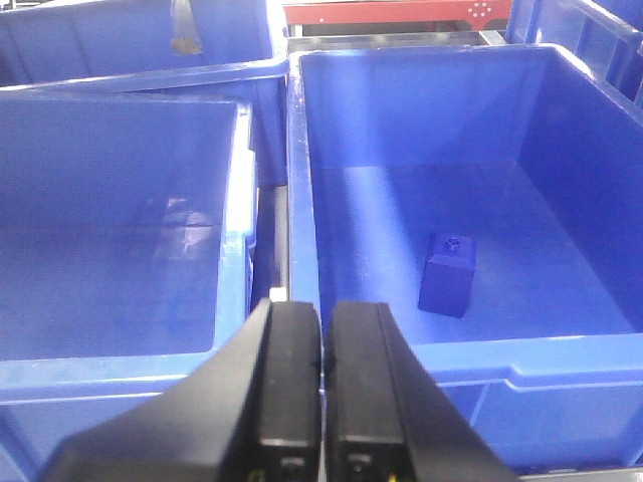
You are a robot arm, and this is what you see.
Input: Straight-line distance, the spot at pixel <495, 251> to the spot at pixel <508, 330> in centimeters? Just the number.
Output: 11.7
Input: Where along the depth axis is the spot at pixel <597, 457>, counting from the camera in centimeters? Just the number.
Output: 36.9
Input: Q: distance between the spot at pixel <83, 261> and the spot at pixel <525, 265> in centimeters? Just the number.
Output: 49.6
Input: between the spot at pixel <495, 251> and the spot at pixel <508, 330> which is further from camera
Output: spot at pixel <495, 251>
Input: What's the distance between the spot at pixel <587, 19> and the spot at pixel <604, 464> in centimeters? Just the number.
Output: 63.6
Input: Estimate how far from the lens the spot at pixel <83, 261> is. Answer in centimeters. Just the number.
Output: 56.3
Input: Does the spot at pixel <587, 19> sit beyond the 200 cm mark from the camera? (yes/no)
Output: no
